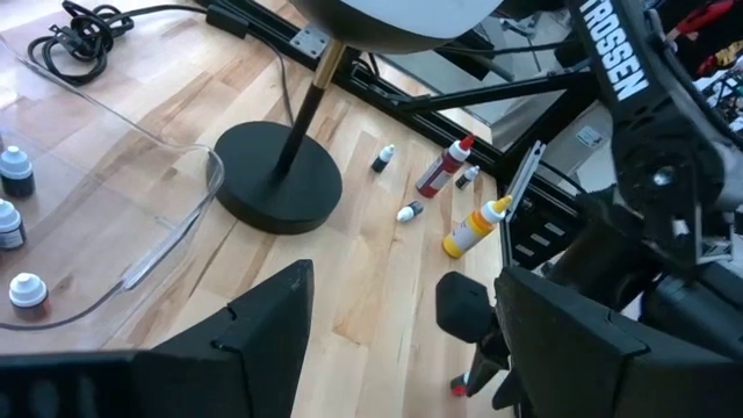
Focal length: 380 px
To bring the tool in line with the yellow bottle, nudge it right.
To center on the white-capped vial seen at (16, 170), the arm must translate left.
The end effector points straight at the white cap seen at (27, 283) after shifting 23.9 centimetres to the left and 7.2 centimetres down.
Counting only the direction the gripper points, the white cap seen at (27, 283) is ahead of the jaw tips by 11.7 centimetres.
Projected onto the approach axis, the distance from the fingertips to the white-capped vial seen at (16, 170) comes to 18.0 centimetres.
